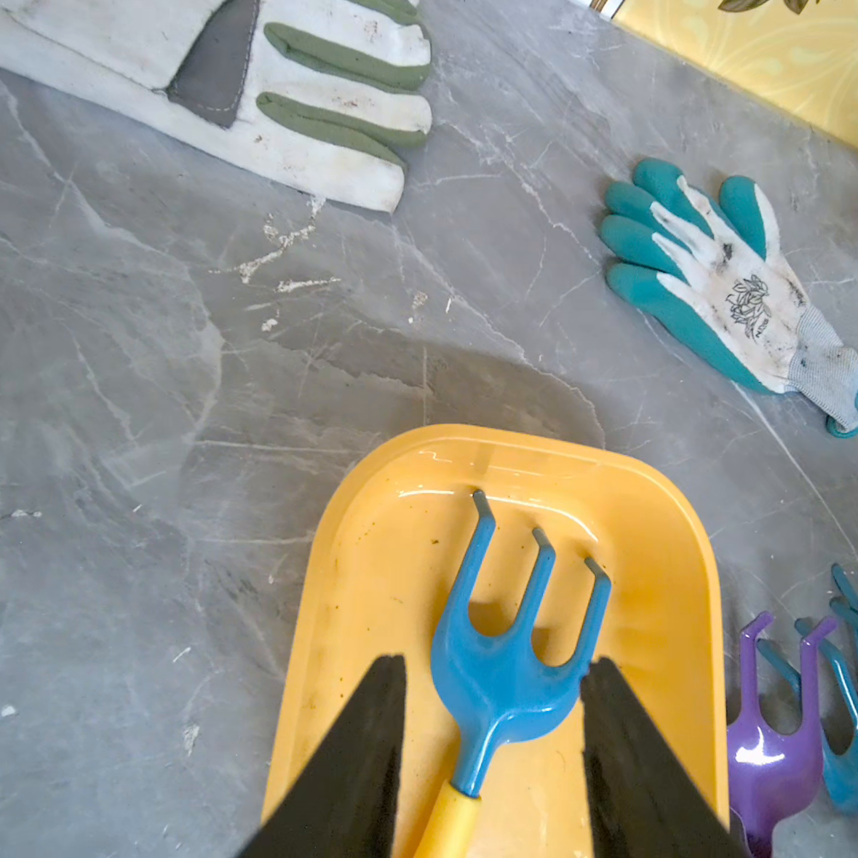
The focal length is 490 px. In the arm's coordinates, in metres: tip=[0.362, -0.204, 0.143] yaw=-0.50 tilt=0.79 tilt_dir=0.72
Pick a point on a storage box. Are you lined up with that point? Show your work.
Storage box: pixel (372, 559)
Where the gripper would land if lowered straight down: (385, 607)
Offset right in the image: about -0.007 m
Offset up in the image: about 0.020 m
Image right, in the arm's axes = (cos(yaw), sin(yaw)) = (cos(-0.50), sin(-0.50)) = (0.878, -0.479)
Image up, in the arm's axes = (-sin(yaw), cos(yaw)) = (0.479, 0.878)
Move = offset right * image right + offset up * image up = -0.007 * (0.878, -0.479) + 0.020 * (0.479, 0.878) = (0.003, 0.021) m
New position = tip + move = (0.362, -0.204) + (0.003, 0.021) = (0.365, -0.183) m
Length of the move = sqrt(0.003^2 + 0.021^2) = 0.021 m
Lined up (within 0.02 m)? 0.021 >= 0.02, so no
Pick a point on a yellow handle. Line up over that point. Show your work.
Yellow handle: pixel (450, 827)
Where the gripper would land if lowered straight down: (385, 607)
Offset right in the image: about 0.027 m
Offset up in the image: about -0.074 m
Image right, in the arm's axes = (cos(yaw), sin(yaw)) = (cos(-0.50), sin(-0.50)) = (0.878, -0.479)
Image up, in the arm's axes = (-sin(yaw), cos(yaw)) = (0.479, 0.878)
Move = offset right * image right + offset up * image up = 0.027 * (0.878, -0.479) + (-0.074) * (0.479, 0.878) = (-0.012, -0.078) m
New position = tip + move = (0.362, -0.204) + (-0.012, -0.078) = (0.350, -0.282) m
Length of the move = sqrt((-0.012)^2 + (-0.078)^2) = 0.079 m
Lined up before moving (within 0.02 m)? 0.079 >= 0.02, so no
